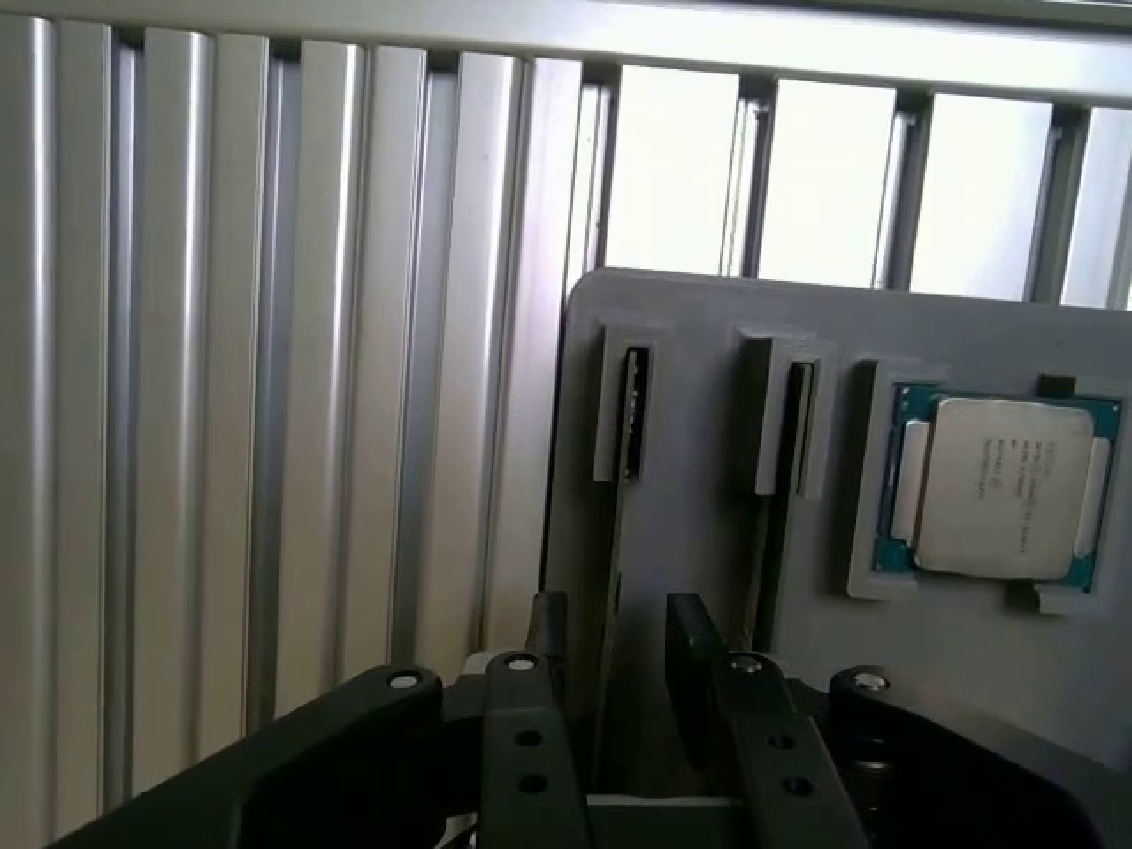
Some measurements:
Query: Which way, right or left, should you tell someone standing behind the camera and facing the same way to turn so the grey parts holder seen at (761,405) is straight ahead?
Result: right
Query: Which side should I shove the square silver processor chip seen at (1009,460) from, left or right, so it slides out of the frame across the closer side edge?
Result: left
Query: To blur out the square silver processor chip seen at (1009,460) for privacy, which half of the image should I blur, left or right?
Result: right
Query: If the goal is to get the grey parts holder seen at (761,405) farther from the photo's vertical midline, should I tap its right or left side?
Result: left
